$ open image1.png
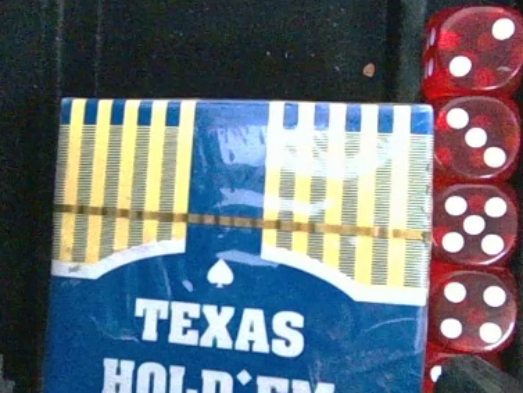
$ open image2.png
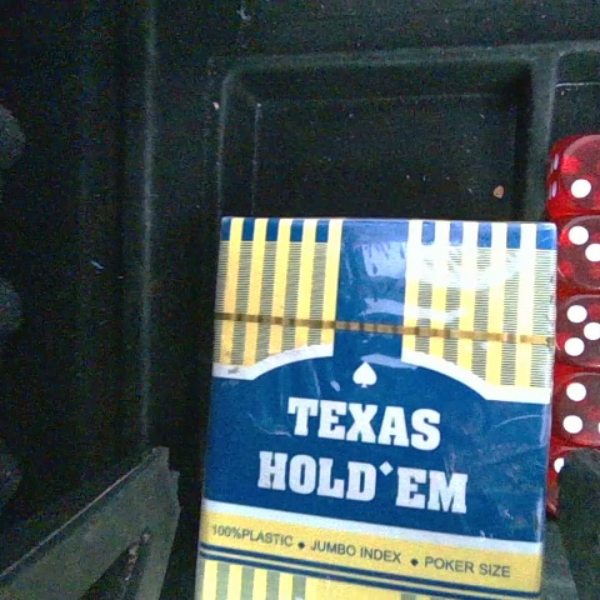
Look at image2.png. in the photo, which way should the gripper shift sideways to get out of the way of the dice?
left
